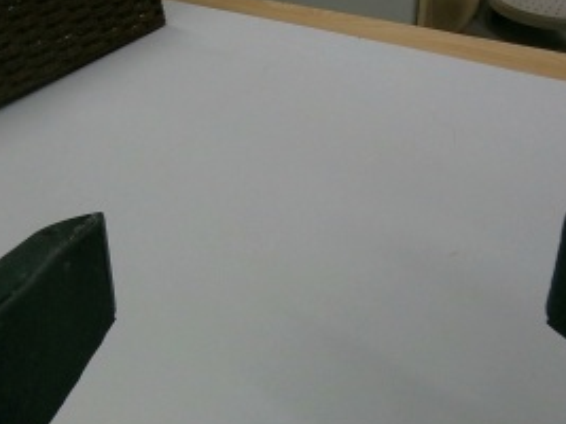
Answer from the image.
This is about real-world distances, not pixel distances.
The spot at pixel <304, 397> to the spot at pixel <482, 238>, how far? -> 14cm.
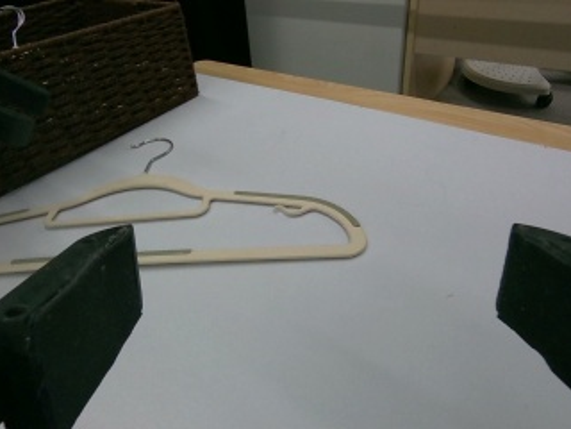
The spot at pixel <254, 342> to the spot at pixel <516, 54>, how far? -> 140cm.
